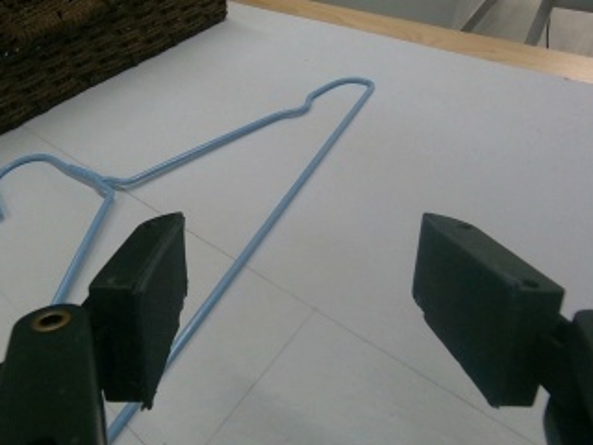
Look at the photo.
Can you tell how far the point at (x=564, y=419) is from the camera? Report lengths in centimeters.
6.7cm
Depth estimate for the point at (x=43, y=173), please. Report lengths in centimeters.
27.0cm
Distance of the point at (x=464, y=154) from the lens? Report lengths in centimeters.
28.0cm
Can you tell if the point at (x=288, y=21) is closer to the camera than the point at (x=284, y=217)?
No
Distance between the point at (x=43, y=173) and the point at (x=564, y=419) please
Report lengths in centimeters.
30.7cm
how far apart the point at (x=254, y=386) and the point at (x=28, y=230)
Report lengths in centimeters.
17.1cm
